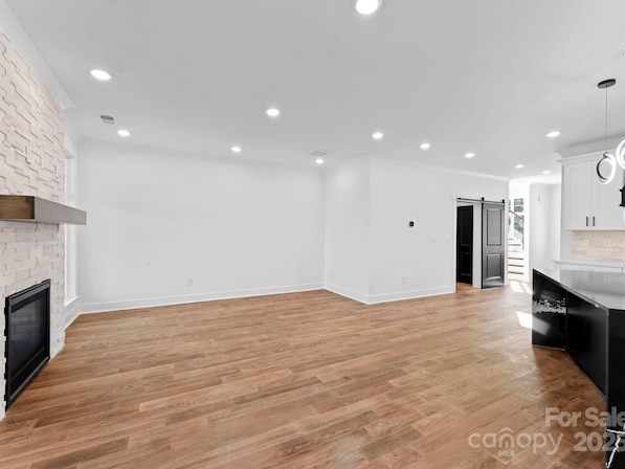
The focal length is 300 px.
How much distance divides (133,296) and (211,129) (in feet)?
10.3

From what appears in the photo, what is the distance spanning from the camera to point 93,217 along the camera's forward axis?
16.0 feet

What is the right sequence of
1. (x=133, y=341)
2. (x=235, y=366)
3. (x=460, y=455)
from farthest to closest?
(x=133, y=341)
(x=235, y=366)
(x=460, y=455)

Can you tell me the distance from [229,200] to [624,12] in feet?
17.9

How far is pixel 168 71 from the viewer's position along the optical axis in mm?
2726

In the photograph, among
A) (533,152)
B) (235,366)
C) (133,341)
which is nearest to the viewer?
(235,366)

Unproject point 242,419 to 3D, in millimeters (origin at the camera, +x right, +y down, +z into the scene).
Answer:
(-488, 1290, 2094)

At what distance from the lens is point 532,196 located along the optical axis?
8.19 meters

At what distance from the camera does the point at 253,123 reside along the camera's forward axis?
13.0 ft

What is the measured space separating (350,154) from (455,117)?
6.83ft

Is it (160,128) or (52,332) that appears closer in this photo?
(52,332)

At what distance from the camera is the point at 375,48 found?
2.33 meters

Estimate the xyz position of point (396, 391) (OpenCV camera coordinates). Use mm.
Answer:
(689, 1284, 2434)

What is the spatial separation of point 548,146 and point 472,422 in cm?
474

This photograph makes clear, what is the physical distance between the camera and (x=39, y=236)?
277cm

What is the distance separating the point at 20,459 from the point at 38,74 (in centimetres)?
295

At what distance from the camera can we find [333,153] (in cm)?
540

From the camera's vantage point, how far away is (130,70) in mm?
2717

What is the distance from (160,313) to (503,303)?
601 cm

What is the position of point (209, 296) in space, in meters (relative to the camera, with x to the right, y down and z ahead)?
(-1.93, 1.17, 5.66)

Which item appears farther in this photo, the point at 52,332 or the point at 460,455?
the point at 52,332

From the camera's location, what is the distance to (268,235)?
6.26 metres
